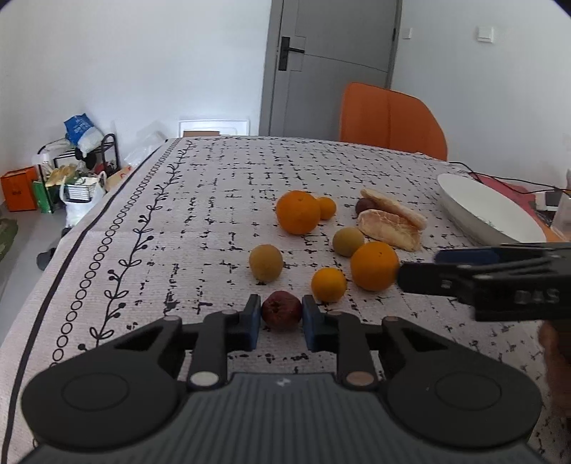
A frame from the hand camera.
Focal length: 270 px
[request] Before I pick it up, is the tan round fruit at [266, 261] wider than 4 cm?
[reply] No.
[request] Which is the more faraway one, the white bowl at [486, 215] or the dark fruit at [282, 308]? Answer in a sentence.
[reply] The white bowl is farther.
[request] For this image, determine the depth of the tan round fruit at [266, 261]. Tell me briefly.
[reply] Close to 19.1 cm.
